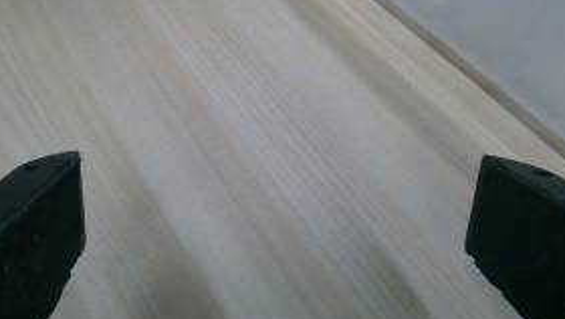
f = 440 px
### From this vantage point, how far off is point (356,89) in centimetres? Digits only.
15.0

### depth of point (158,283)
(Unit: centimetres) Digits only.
11.6

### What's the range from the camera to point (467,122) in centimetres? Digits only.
14.8

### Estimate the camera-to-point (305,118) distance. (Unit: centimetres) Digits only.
14.4

